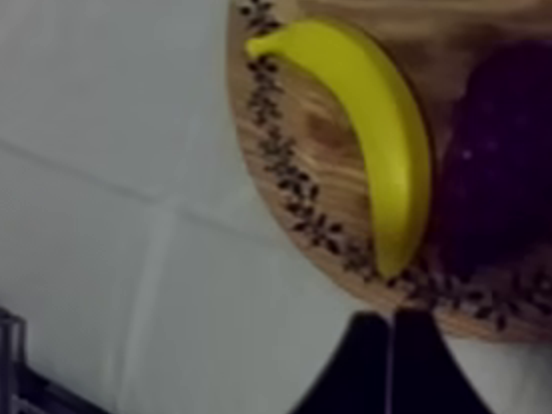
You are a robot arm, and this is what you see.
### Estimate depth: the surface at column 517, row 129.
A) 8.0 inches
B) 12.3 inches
B

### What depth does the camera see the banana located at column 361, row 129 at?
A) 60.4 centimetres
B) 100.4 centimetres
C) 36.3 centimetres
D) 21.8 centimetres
C

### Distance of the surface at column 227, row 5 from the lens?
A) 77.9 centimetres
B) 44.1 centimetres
B

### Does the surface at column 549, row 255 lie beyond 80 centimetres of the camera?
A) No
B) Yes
A

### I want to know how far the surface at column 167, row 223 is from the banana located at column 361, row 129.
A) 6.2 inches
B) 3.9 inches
A

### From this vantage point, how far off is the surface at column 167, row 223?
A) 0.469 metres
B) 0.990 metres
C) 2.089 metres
A

